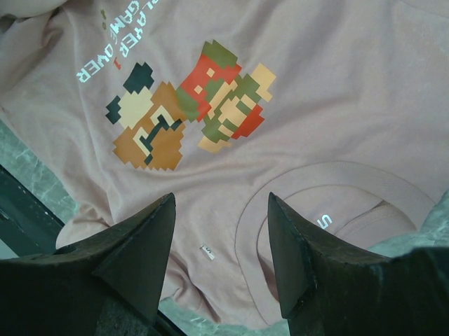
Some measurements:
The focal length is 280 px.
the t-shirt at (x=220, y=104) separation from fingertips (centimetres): 14
